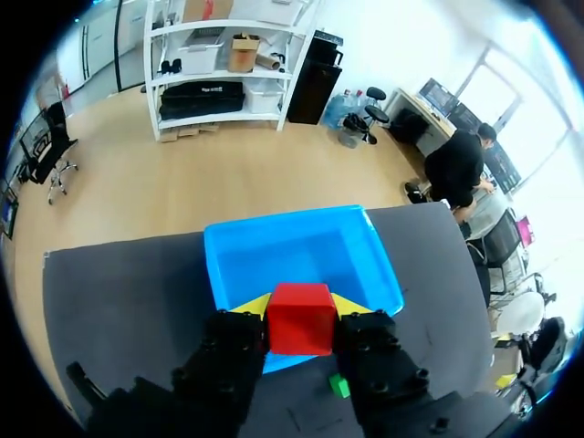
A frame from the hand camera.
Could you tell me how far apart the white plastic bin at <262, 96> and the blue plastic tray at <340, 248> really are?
approx. 143.0cm
